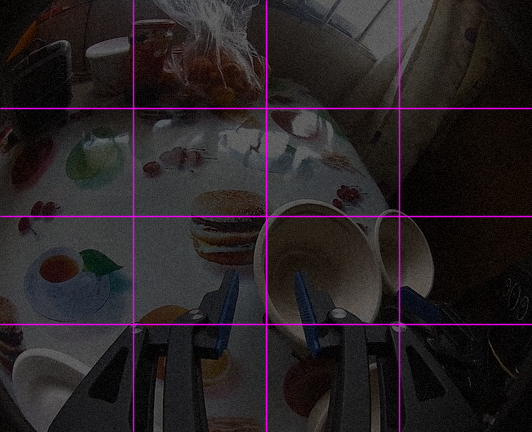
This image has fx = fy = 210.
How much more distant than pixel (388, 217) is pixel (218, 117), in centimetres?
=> 3.7 centimetres.
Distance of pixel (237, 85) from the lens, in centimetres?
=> 26.3 centimetres.
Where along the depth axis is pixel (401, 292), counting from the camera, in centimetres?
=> 16.2 centimetres.
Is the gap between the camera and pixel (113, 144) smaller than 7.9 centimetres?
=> No.
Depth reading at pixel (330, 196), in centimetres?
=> 28.1 centimetres.
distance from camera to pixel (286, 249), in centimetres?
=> 19.5 centimetres.
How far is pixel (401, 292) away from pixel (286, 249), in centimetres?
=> 12.8 centimetres.
